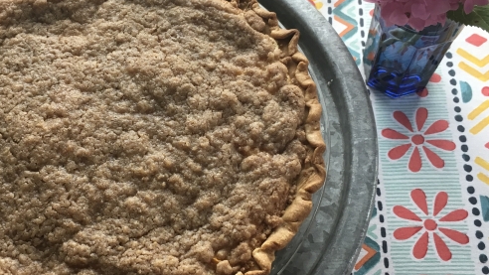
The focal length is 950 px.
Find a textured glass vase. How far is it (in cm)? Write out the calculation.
Pixel: (405, 55)
Endpoints: (365, 71), (462, 27)
Apparent size = √((462 − 365)² + (71 − 27)²) = 107 px
Actual size ≈ 6.8 cm
Depth = focal length × actual size ÷ apparent size = 950 × 6.8 ÷ 107 = 60.4 cm
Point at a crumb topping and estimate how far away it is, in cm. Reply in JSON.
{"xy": [103, 151], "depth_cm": 53.0}
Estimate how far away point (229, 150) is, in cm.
52.9
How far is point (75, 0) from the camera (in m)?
0.57
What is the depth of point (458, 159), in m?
0.61
